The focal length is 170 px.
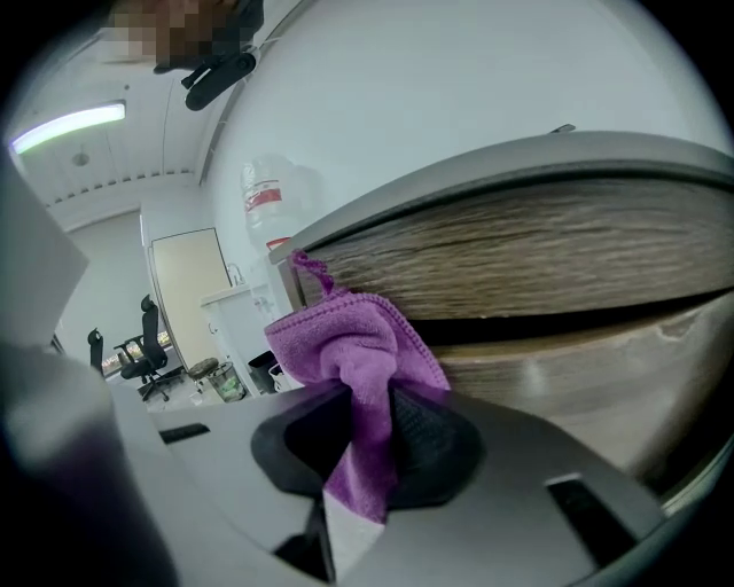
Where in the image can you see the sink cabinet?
(575, 257)

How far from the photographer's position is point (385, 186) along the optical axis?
0.069 m

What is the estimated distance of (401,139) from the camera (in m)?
0.455

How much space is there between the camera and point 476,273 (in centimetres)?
6.5

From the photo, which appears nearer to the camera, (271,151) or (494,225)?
(494,225)

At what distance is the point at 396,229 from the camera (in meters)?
0.077

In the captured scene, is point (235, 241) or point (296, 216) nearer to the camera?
point (296, 216)

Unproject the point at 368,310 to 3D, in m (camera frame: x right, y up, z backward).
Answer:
(-0.001, -0.009, -0.098)

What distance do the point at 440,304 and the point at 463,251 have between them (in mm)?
26

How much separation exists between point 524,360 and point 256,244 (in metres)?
0.919

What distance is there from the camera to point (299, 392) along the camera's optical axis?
0.077 metres

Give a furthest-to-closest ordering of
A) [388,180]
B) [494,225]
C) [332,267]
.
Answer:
[388,180]
[332,267]
[494,225]

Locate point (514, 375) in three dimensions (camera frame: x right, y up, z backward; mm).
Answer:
(69, -39, -65)

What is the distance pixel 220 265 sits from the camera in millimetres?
2125

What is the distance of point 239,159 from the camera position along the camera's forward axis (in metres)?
1.112

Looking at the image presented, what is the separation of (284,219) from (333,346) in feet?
2.605

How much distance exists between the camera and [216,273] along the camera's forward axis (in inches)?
81.78

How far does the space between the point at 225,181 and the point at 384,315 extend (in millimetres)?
2472
